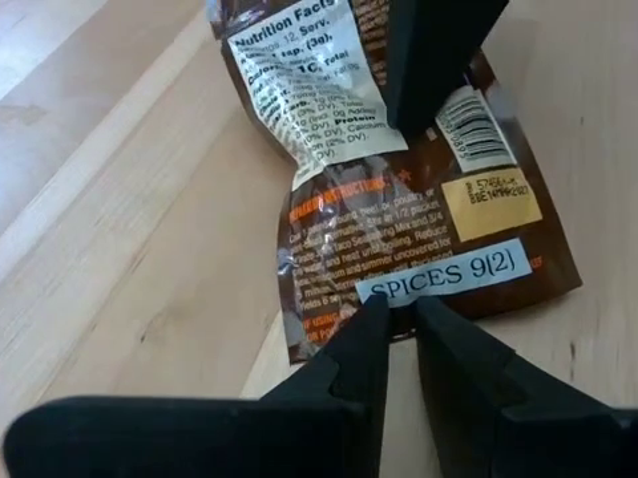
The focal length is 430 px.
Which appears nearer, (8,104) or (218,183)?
(218,183)

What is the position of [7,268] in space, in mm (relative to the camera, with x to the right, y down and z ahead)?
(-87, 8, 125)

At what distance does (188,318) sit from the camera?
112mm

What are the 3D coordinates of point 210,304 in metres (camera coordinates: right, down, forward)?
(-0.028, 0.017, 0.113)

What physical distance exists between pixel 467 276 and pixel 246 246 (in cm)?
5.9

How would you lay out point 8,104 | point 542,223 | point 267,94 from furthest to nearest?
1. point 8,104
2. point 267,94
3. point 542,223

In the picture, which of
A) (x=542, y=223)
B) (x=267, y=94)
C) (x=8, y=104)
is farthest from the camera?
(x=8, y=104)

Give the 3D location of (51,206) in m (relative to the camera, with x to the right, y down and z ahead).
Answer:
(-0.081, -0.010, 0.135)

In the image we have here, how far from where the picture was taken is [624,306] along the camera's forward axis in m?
0.10

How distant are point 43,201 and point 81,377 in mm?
60

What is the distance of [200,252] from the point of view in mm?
121

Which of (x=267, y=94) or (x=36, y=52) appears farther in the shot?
(x=36, y=52)

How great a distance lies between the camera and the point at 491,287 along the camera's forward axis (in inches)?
3.83

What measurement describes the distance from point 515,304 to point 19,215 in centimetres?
14.2

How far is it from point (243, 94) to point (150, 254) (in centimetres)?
5.2

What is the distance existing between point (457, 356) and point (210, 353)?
0.06 metres

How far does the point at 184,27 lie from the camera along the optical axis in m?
0.17

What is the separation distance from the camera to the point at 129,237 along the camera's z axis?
126mm

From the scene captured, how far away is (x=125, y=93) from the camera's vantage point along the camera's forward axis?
15.6 cm

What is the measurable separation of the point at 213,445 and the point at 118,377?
8.3cm

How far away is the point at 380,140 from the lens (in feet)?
0.35

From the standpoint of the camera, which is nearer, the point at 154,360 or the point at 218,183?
the point at 154,360

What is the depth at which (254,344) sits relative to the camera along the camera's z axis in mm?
106
